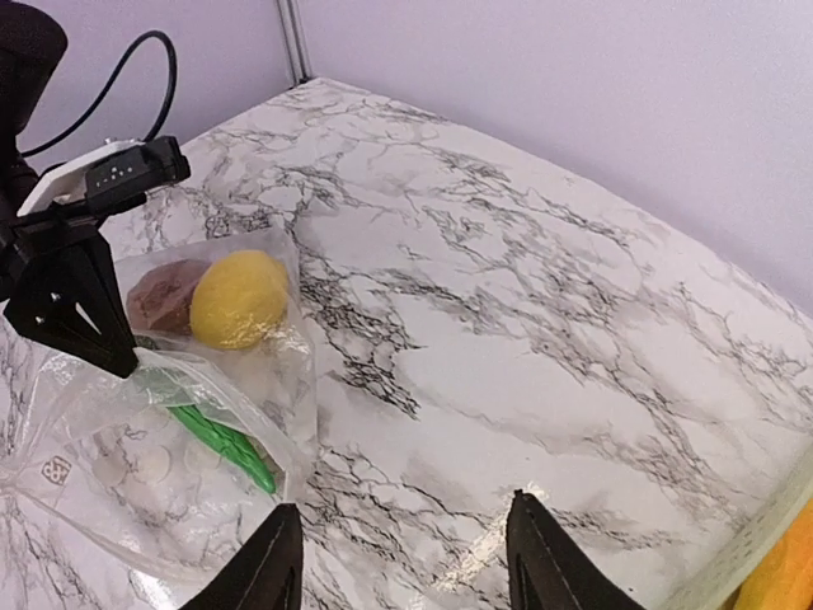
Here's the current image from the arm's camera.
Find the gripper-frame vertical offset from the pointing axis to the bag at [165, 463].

down 0.137 meters

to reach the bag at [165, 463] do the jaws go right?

nope

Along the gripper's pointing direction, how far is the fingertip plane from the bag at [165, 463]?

0.134 meters

